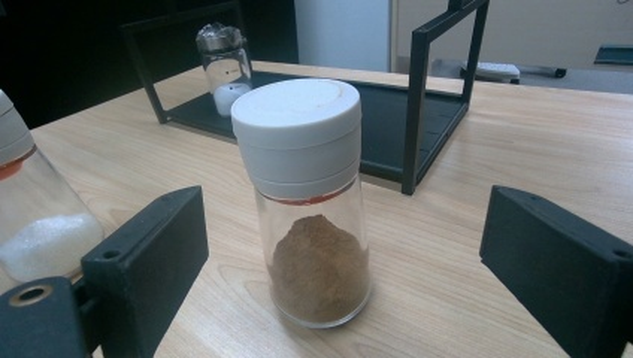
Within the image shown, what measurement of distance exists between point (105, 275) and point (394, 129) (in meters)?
0.381

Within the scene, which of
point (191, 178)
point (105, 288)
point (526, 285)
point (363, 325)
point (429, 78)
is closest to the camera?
point (105, 288)

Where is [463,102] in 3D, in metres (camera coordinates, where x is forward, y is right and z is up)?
(0.437, 0.199, 0.104)

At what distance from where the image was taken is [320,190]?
0.475ft

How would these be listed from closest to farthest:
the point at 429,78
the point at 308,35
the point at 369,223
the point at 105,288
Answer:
1. the point at 105,288
2. the point at 369,223
3. the point at 429,78
4. the point at 308,35

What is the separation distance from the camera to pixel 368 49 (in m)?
1.827

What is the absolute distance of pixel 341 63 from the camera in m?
1.955

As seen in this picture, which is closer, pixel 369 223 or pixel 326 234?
pixel 326 234

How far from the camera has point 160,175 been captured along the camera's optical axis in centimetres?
39.9

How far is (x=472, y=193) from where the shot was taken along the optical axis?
0.990 ft

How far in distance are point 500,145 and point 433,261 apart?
0.647 feet

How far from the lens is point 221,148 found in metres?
0.440

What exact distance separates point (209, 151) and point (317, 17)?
5.515 feet

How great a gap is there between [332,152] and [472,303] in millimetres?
153

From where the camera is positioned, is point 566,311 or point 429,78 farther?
point 429,78

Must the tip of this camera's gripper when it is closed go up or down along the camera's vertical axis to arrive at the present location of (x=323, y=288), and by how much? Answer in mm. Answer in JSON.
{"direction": "down", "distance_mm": 54}

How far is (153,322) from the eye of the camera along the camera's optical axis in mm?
69

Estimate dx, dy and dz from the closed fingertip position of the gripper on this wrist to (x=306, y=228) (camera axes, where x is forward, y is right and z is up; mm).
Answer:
(46, -13, -18)

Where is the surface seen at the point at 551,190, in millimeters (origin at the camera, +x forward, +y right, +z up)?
(297, 217, -10)

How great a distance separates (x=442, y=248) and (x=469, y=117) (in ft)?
0.810

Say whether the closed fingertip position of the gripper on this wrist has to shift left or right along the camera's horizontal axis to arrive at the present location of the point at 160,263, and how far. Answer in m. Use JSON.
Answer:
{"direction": "left", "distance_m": 0.043}

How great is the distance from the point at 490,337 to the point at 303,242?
13.0 centimetres

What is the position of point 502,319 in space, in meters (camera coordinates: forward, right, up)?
(0.201, 0.116, -0.088)

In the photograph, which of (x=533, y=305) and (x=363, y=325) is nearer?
(x=533, y=305)

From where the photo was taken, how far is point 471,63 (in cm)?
39.3

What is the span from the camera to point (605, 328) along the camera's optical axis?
6.4 cm

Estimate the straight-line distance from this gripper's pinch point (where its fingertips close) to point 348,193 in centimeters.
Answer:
4.7
